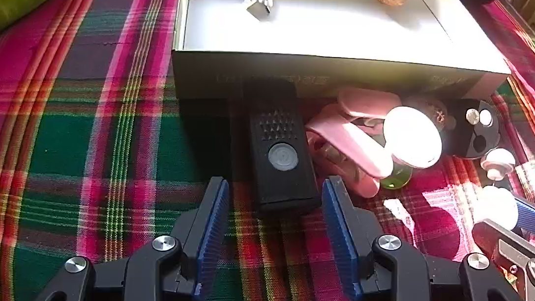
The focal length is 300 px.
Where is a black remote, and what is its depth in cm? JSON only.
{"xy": [284, 182], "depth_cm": 12.2}
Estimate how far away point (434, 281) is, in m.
0.064
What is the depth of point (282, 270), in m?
0.120
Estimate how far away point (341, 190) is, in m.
0.106
